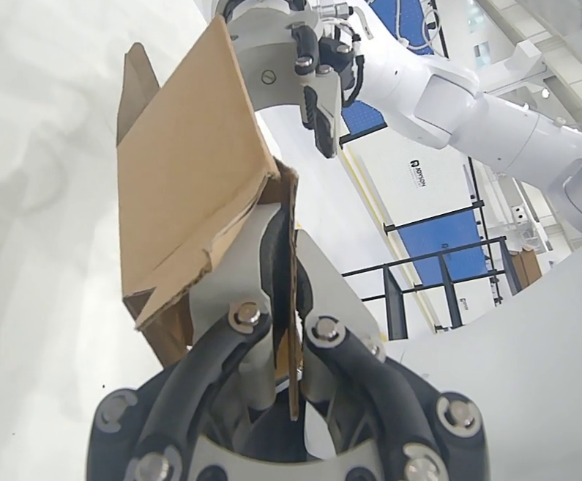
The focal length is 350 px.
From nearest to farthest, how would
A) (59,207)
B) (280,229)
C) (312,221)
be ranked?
(280,229) → (59,207) → (312,221)

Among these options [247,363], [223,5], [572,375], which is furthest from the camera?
[572,375]

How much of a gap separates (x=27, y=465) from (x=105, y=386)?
7.3 cm

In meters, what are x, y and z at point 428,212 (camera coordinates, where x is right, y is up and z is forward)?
(1.519, 0.311, 3.861)

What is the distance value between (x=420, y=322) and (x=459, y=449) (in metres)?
4.09

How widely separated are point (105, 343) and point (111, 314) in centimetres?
2.4

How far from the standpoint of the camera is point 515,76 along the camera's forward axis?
16.112 feet

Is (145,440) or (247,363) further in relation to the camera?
(247,363)

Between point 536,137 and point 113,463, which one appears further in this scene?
point 536,137

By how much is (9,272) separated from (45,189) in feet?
0.24

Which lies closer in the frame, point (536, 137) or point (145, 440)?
point (145, 440)

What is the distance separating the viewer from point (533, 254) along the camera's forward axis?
1824 millimetres

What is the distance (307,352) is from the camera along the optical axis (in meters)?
0.09

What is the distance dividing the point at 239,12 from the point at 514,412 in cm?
45.0

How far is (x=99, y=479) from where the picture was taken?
61 millimetres

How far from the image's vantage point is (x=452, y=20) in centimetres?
526.8

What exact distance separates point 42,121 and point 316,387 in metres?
0.32

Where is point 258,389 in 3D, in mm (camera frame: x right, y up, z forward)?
(-8, -38, 89)

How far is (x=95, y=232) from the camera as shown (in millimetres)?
306

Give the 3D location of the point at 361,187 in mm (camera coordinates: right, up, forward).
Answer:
(749, 566, 3746)

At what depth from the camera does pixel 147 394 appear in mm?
77

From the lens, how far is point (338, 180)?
3241mm

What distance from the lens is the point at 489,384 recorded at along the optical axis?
1.296 feet
